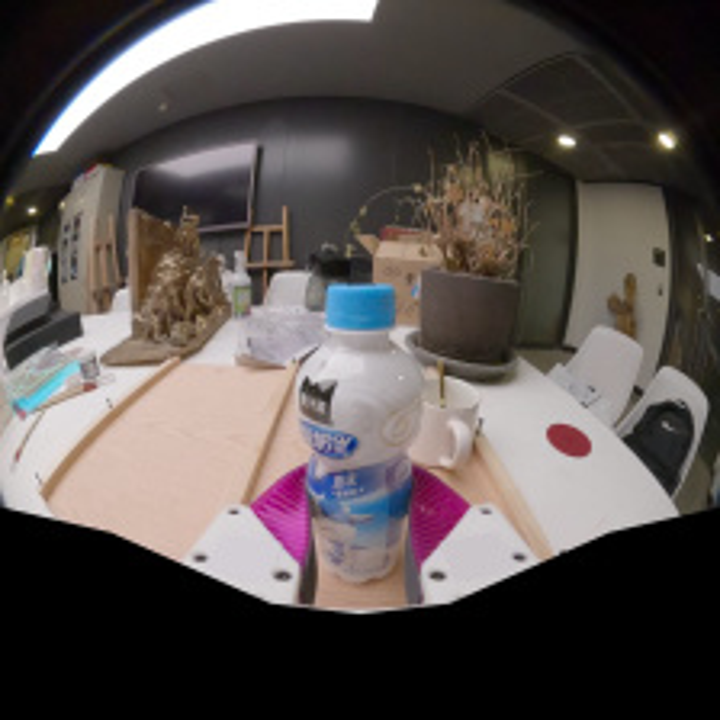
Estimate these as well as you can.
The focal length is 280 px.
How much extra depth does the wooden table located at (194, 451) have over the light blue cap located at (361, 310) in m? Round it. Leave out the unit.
0.19

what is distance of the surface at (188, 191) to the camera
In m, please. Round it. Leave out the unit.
1.93

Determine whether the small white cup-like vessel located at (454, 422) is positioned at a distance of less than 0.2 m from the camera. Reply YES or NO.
NO.

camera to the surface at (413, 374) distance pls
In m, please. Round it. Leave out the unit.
0.11

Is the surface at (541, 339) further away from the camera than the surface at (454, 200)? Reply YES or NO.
YES.

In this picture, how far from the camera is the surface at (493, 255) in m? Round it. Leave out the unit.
0.53

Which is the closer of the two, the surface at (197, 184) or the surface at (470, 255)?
surface at (470, 255)

